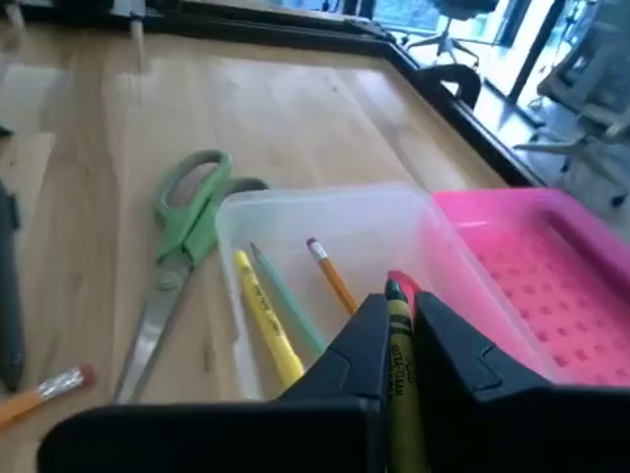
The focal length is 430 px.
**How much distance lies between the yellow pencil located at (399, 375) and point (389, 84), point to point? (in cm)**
Around 49.5 cm.

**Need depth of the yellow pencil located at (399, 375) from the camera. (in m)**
Around 0.082 m.

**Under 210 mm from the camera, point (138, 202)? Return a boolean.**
False

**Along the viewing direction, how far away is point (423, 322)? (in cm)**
Around 8.3 cm.

